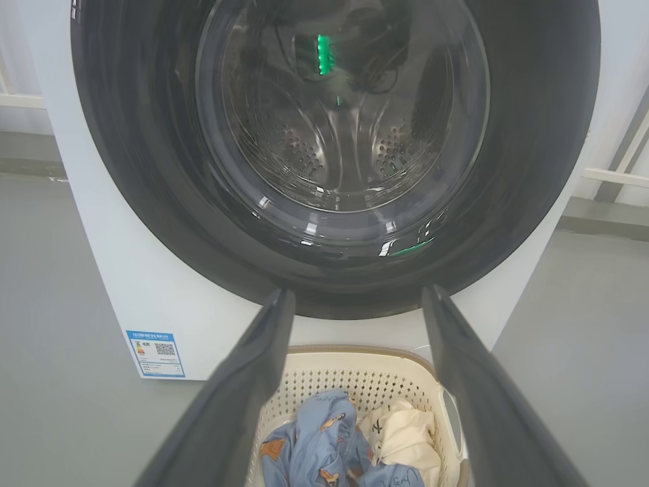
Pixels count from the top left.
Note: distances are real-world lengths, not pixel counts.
Report the point-to-point distance between pixel 142,231 and pixel 191,101. A rough figure will do. Write numbers in words.
seventeen centimetres
What's the extra depth of pixel 190,199 beyond pixel 276,350? A rough figure will do. Write numbers in words.
thirty centimetres
distance from camera to pixel 617,193? A rough figure will do. Write numbers in words.
one hundred forty-one centimetres
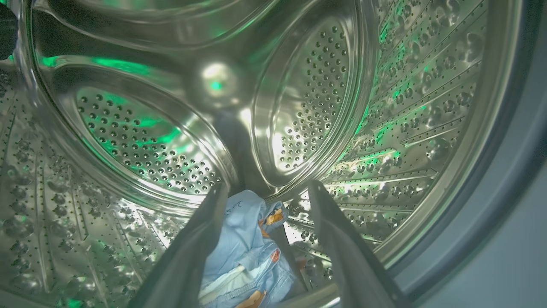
Report the point-to-point distance between pixel 486,188 and pixel 365,72. A rough figure will do. Write numbers in words.
thirty-one centimetres
What's the extra depth of pixel 416,241 beyond pixel 486,188? A rough figure will do. Write numbers in words.
three centimetres
distance from camera to pixel 302,111? A rough figure will do. Write numbers in words.
forty-one centimetres
